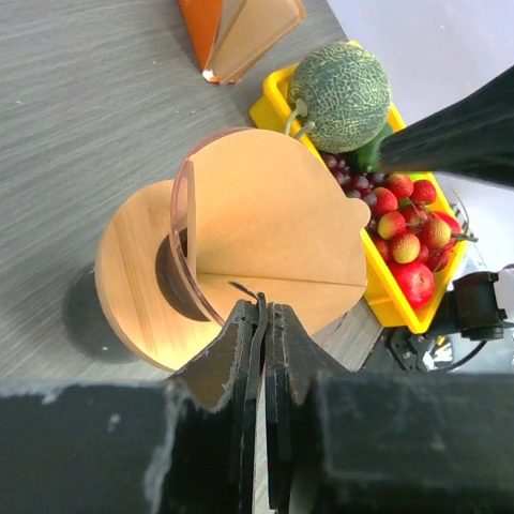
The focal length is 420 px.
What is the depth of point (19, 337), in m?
0.305
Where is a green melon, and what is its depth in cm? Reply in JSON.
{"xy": [338, 93], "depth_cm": 43.7}
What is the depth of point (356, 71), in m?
0.436
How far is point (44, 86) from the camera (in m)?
0.364
